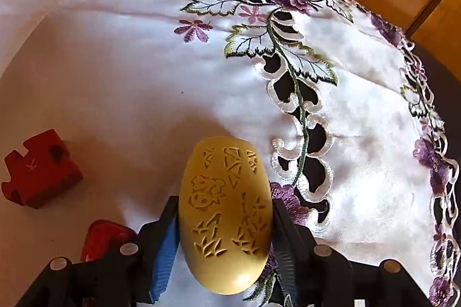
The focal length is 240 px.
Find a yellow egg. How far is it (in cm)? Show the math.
Position in the image: (225, 204)
Endpoints: (178, 215), (272, 215)
Size in pixels = 272 - 178 = 94 px
True size: about 4.1 cm
Depth = focal length * true size / size in pixels = 240 * 4.1 / 94 = 10.5 cm
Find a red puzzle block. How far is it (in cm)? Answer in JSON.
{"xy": [43, 174], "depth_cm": 9.7}
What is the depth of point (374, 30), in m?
0.240
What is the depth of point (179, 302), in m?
0.097
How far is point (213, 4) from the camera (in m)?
0.192
